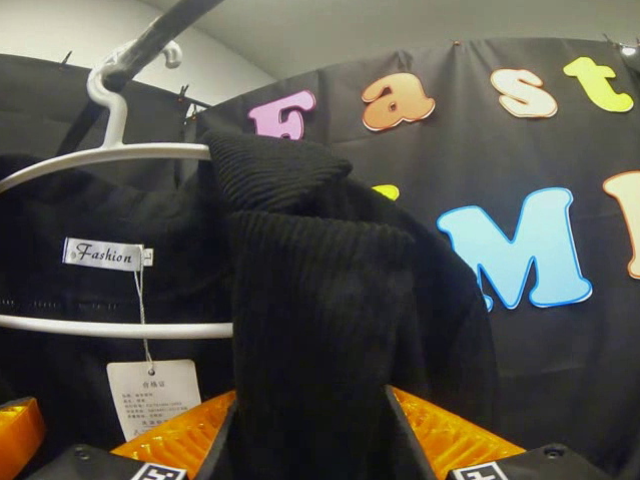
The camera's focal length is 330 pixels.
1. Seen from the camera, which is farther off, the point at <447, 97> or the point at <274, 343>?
the point at <447, 97>
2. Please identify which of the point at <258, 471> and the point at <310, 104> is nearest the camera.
the point at <258, 471>
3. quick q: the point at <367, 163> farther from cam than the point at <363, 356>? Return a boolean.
true
